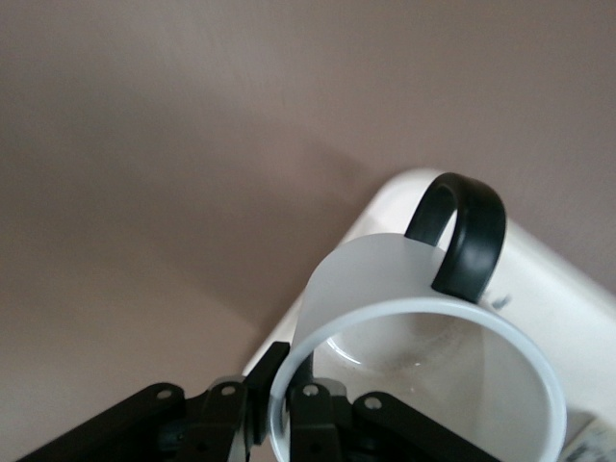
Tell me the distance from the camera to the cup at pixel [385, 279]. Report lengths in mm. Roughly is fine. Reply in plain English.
Looks like 125 mm.
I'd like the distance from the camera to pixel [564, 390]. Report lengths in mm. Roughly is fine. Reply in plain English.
Depth: 258 mm.
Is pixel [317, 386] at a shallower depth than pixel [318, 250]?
Yes
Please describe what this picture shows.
A black gripper is holding the rim of a white mug with a black handle, with a white object behind it and a plain brownish surface in the background.
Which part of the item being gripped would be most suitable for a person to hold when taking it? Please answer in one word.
Handle
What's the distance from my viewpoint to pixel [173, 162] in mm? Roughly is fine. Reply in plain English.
It's roughly 268 mm from the lens.
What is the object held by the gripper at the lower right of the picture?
A white mug
